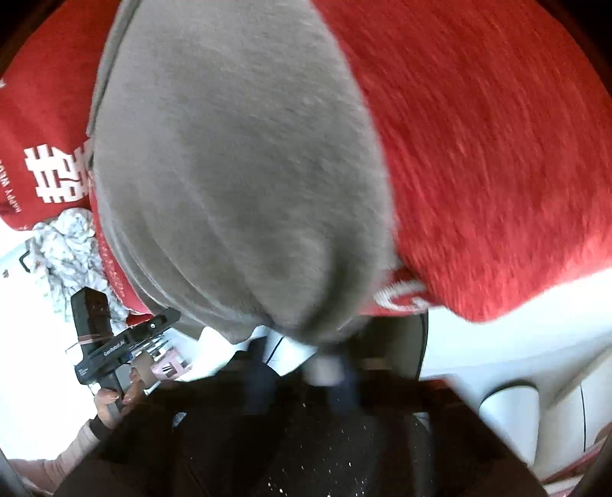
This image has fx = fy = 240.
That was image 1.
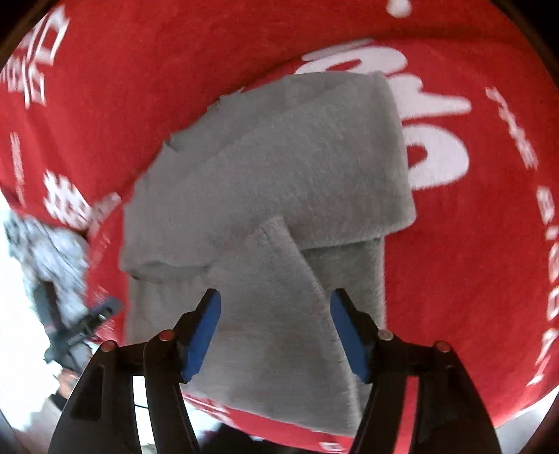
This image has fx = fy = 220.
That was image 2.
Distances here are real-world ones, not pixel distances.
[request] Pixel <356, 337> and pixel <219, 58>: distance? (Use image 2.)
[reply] The distance is about 11.9 inches.
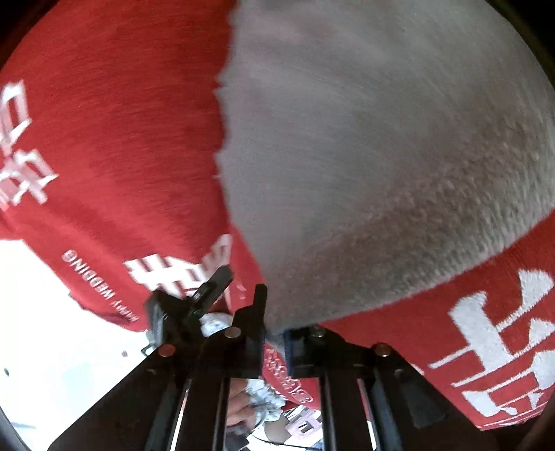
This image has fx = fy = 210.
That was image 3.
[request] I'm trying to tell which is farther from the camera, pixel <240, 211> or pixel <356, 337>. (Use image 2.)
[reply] Probably pixel <240, 211>.
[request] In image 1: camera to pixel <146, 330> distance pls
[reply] Looks like 7.1 inches.
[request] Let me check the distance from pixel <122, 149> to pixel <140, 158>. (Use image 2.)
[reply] About 2.0 inches apart.
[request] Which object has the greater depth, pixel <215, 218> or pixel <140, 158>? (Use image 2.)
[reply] The farther one is pixel <140, 158>.
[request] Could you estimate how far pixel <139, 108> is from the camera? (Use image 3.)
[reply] It's 6.7 inches away.
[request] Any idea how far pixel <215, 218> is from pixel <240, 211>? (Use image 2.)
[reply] About 1.3 inches apart.
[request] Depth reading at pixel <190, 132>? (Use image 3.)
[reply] It's roughly 9.3 inches from the lens.
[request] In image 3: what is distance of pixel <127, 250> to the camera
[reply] The depth is 14.3 inches.
